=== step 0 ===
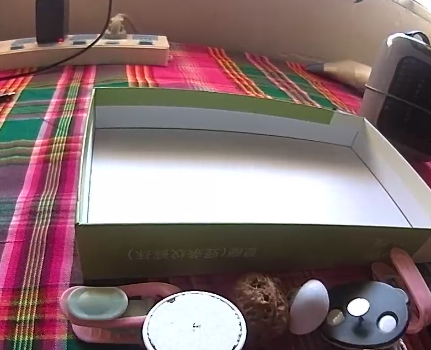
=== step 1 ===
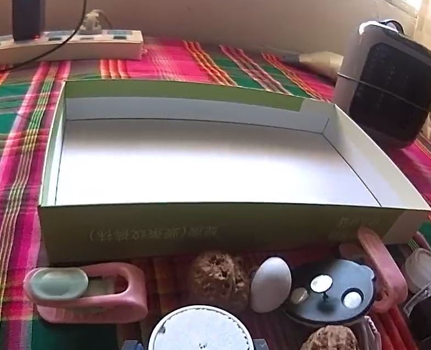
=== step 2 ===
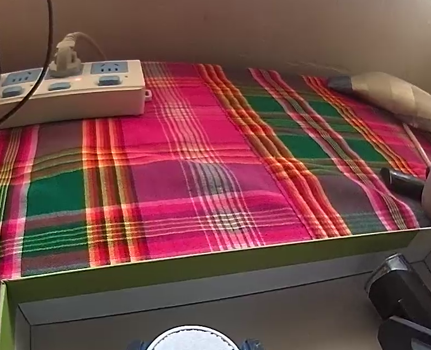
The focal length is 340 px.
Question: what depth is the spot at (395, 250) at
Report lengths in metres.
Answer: approximately 0.169 m

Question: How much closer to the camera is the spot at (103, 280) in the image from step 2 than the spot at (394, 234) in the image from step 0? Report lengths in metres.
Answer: 0.056 m

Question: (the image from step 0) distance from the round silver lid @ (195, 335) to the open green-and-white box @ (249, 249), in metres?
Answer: approximately 0.061 m

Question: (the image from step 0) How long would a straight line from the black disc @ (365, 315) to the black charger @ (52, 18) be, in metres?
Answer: approximately 0.440 m

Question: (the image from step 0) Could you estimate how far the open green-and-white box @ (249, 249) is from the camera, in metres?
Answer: approximately 0.153 m

